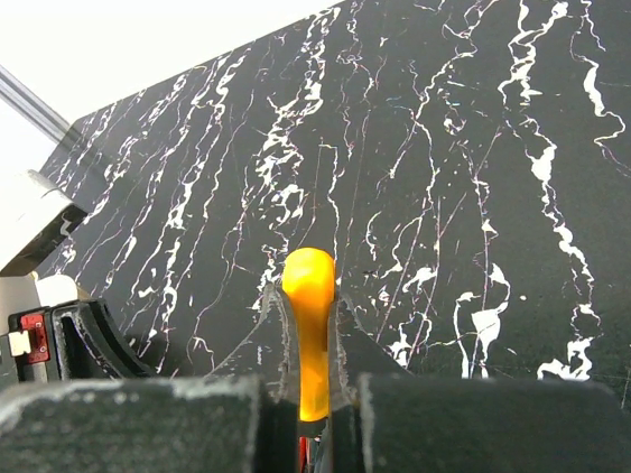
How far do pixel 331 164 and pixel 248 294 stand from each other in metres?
0.13

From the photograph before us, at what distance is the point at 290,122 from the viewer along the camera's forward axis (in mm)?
432

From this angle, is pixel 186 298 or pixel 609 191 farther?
pixel 186 298

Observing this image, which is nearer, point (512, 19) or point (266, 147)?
point (512, 19)

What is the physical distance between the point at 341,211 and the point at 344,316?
0.21 m

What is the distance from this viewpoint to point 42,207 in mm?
181

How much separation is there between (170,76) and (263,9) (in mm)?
198

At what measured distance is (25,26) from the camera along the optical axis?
0.65m

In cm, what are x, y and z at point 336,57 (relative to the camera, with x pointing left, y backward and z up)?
(-2.3, -46.5, 18.8)

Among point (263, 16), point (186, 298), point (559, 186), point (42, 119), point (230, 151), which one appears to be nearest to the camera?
point (559, 186)

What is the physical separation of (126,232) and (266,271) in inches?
8.42

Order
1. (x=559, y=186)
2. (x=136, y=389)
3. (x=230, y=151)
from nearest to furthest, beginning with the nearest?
(x=136, y=389)
(x=559, y=186)
(x=230, y=151)

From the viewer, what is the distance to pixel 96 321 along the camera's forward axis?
21.8 centimetres

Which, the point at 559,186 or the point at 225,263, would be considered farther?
the point at 225,263

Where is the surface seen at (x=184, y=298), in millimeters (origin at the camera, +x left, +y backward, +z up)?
(104, -350, -50)

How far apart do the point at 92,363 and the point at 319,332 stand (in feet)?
0.38

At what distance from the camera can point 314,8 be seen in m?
0.56

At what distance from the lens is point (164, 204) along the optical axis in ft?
1.50

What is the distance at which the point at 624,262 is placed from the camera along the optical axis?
20.6cm

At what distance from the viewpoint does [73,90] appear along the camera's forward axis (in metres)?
0.74

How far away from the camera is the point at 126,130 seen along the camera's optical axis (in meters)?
0.64

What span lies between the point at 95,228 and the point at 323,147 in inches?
11.41

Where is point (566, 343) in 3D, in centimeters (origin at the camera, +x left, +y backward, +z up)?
(-11.6, -19.7, -4.9)
